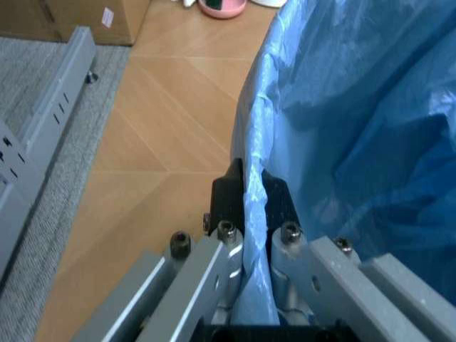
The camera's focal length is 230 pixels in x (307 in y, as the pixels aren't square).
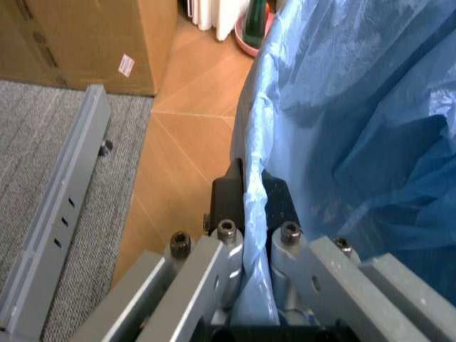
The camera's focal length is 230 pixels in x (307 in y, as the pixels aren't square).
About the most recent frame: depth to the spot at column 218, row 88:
70.8 cm.
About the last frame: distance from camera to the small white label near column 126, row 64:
60.0 cm.
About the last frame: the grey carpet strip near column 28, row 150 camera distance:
55.9 cm.
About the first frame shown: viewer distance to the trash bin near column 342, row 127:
20.2 cm.
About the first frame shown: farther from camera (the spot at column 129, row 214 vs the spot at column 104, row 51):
The spot at column 104, row 51.
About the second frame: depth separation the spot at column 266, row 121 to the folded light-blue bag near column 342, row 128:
9.1 cm.
